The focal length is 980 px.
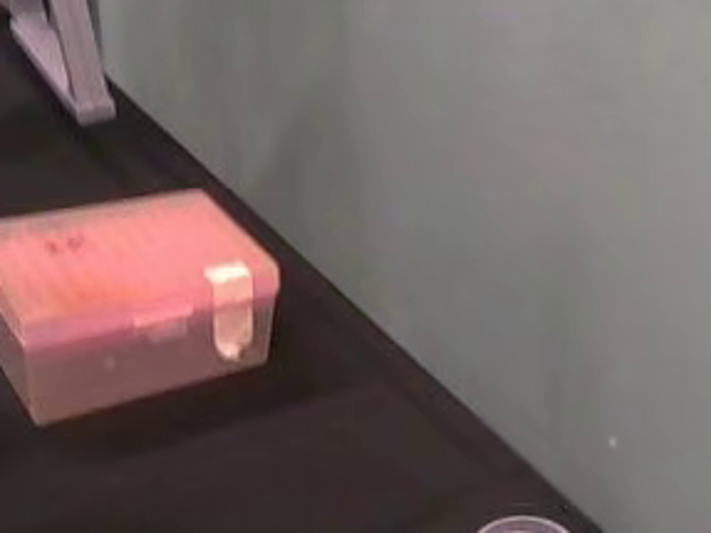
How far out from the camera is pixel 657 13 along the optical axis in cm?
74.6

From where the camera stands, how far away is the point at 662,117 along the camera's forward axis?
764 millimetres

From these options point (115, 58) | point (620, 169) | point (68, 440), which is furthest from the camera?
point (115, 58)

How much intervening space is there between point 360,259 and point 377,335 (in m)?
0.67

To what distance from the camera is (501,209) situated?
3.117ft

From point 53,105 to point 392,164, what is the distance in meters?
0.46

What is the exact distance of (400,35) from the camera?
1019mm

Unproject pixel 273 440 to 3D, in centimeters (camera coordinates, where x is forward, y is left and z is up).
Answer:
(43.9, 3.5, -7.7)

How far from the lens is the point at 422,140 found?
3.371ft

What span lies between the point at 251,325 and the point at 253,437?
5.4cm

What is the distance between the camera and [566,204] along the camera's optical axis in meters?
0.88

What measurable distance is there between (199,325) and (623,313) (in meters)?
0.50

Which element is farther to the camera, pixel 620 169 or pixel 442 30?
pixel 442 30

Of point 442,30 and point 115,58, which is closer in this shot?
point 442,30

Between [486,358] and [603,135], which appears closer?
[603,135]

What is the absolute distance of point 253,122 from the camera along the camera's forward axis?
1325 mm

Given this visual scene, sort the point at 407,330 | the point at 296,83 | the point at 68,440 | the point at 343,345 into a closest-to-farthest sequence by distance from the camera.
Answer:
the point at 68,440, the point at 343,345, the point at 407,330, the point at 296,83

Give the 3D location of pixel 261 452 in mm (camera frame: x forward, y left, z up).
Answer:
(432, 40, -82)

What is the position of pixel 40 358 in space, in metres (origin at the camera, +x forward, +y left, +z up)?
(0.415, 0.127, -0.038)

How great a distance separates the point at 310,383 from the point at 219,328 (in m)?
0.05

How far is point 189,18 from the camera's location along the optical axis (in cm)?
141.7

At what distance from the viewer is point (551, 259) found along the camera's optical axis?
908mm
